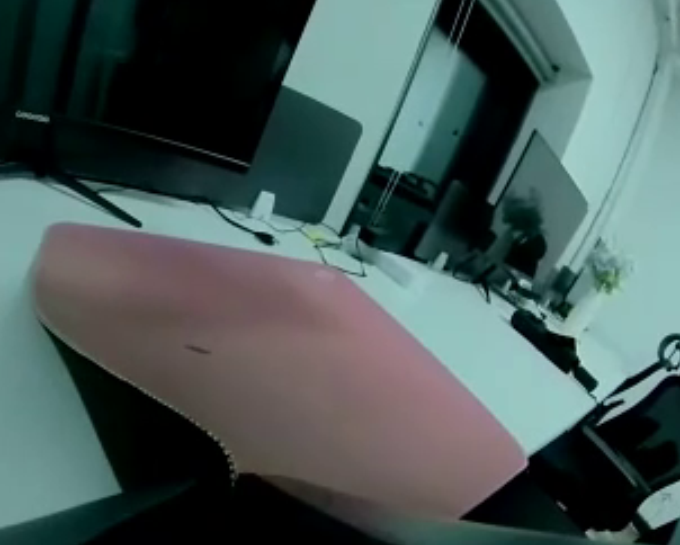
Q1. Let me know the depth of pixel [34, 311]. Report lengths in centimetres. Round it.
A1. 18 centimetres from the camera.

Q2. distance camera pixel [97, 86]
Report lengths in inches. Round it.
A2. Its depth is about 13 inches.

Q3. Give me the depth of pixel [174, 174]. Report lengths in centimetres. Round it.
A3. Pixel [174, 174] sits about 55 centimetres away.

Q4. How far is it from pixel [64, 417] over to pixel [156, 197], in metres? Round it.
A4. Looks like 0.49 metres.

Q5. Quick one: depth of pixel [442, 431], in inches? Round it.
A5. Maybe 12 inches.

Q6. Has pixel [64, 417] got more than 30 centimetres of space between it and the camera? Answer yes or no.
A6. no

